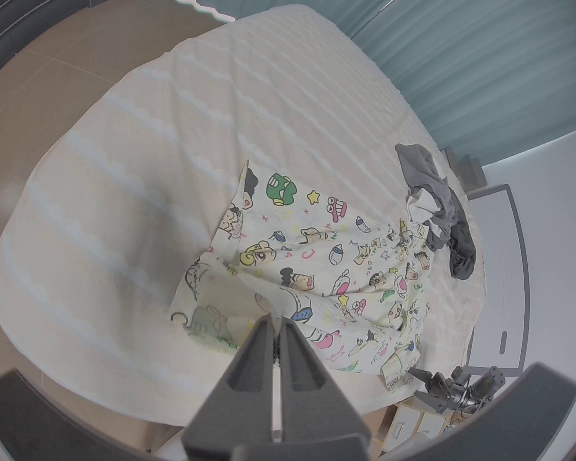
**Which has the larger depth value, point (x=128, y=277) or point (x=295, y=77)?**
Of point (x=128, y=277) and point (x=295, y=77), the one farther from the camera is point (x=295, y=77).

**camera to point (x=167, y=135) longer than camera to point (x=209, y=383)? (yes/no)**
Yes.

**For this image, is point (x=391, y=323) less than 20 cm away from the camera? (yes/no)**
No.

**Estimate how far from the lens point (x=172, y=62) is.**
Seen from the camera, point (x=172, y=62) lies at a depth of 21.0 cm.

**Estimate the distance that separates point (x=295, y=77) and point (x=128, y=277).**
The distance of point (x=295, y=77) from point (x=128, y=277) is about 48.5 cm.

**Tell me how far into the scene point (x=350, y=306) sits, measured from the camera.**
Looking through the camera, point (x=350, y=306) is about 29.2 cm away.

